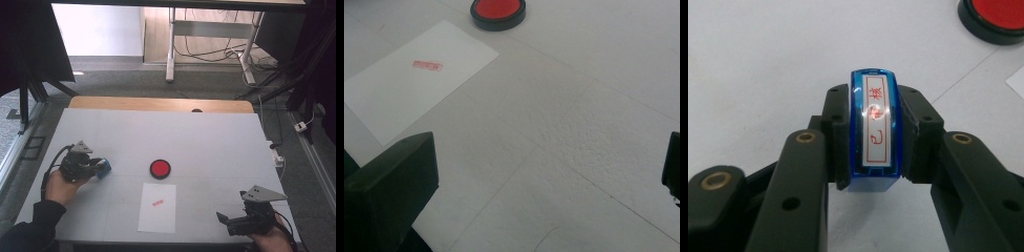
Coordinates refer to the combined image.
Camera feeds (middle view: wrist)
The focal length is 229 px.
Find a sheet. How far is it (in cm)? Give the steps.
Location: (419, 76)
Endpoints: (359, 117), (465, 33)
Size in pixels = sqrt((465 - 359)^2 + (117 - 33)^2) = 135 px
Physical size ≈ 14.6 cm
Distance from the camera = focal length * physical size / size in pixels = 229 * 14.6 / 135 = 24.8 cm
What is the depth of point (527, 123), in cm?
20.5
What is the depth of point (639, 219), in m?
0.16
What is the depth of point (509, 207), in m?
0.17
